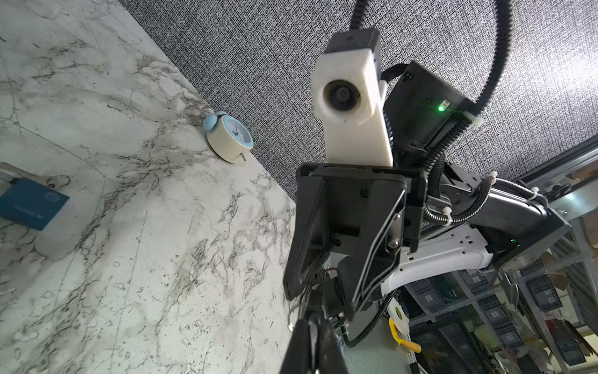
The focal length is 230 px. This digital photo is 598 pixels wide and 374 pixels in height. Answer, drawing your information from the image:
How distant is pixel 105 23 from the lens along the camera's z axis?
1.457 feet

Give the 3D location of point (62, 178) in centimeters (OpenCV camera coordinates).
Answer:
(-24.6, -0.8, 26.0)

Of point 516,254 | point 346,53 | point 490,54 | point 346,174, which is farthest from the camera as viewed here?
point 490,54

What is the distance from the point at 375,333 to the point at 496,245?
39.3 centimetres

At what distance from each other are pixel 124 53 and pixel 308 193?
47.2 centimetres

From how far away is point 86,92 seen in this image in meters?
0.34

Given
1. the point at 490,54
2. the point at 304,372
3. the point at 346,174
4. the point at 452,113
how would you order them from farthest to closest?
the point at 490,54, the point at 452,113, the point at 346,174, the point at 304,372

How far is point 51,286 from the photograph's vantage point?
0.685 feet

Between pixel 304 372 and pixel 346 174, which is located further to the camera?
pixel 346 174

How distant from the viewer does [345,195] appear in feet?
0.57

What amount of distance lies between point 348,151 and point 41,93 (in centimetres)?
36.1

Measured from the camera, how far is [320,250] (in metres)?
0.17

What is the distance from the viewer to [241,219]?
44.6 centimetres

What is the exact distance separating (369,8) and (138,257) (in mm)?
601

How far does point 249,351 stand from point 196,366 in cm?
7.5

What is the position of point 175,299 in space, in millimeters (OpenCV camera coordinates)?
(-144, 124, 277)

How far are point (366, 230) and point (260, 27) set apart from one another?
0.57 meters

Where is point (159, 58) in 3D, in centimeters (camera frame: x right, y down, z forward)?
(-28.6, -24.6, 51.5)

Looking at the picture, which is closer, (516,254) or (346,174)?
(346,174)

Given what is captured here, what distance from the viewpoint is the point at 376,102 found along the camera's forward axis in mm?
138

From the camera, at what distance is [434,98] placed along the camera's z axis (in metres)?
0.20

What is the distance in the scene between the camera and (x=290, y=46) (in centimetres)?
56.8

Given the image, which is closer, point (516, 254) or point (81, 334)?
point (81, 334)
